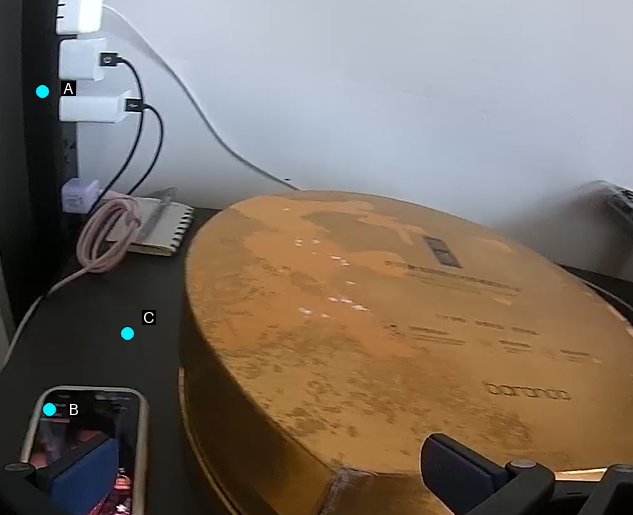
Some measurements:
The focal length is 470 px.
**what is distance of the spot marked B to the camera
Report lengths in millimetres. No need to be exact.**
approximately 263 mm

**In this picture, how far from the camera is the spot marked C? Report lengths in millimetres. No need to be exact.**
approximately 361 mm

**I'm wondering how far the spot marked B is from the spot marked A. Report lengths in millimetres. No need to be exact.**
approximately 316 mm

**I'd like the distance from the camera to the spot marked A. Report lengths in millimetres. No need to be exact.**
approximately 390 mm

